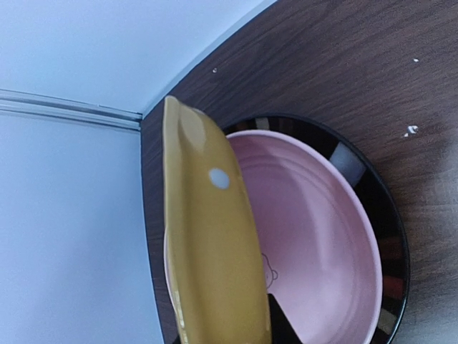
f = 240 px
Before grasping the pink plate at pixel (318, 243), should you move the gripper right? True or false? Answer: true
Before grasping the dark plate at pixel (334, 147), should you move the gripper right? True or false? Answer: true
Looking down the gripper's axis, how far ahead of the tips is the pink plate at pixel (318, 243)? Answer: About 5.5 cm along the axis.
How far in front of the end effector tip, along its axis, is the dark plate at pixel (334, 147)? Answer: Something like 6.4 cm.
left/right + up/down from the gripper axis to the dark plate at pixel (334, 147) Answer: Shift 5.5 cm to the right and 5.0 cm up.
